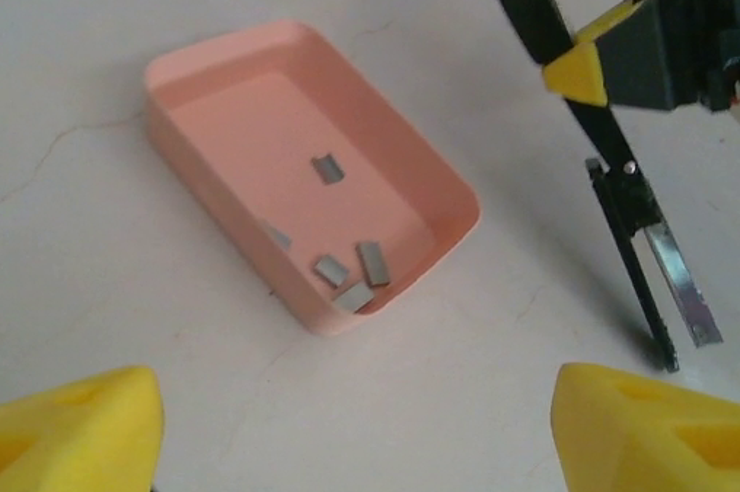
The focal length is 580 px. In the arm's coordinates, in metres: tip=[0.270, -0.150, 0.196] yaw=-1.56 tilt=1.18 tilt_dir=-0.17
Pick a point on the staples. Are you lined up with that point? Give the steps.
Staples: pixel (378, 264)
Spot straight below the gripper: below the picture
Error right in the picture ≈ 0.089 m
Error up in the picture ≈ 0.144 m
Picture right, in the arm's axes = (cos(yaw), sin(yaw)) = (cos(-1.56), sin(-1.56)) = (0.011, -1.000)
Picture up, in the arm's axes = (-sin(yaw), cos(yaw)) = (1.000, 0.011)
Move = error right × picture right + error up × picture up = 0.089 × (0.011, -1.000) + 0.144 × (1.000, 0.011) = (0.145, -0.087) m
Target = tip + move = (0.270, -0.150) + (0.145, -0.087) = (0.415, -0.237) m
Distance to move = √(0.145² + (-0.087)²) = 0.169 m
Lined up (within 0.02 m)? 0.169 ≥ 0.02, so no
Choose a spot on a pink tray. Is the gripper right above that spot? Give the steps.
Pink tray: pixel (216, 67)
Spot straight below the gripper: below the picture
Error right in the picture ≈ -0.026 m
Error up in the picture ≈ 0.242 m
Picture right, in the arm's axes = (cos(yaw), sin(yaw)) = (cos(-1.56), sin(-1.56)) = (0.011, -1.000)
Picture up, in the arm's axes = (-sin(yaw), cos(yaw)) = (1.000, 0.011)
Move = error right × picture right + error up × picture up = -0.026 × (0.011, -1.000) + 0.242 × (1.000, 0.011) = (0.242, 0.029) m
Target = tip + move = (0.270, -0.150) + (0.242, 0.029) = (0.512, -0.121) m
Distance to move = √(0.242² + 0.029²) = 0.244 m
Lined up (within 0.02 m)? 0.244 ≥ 0.02, so no
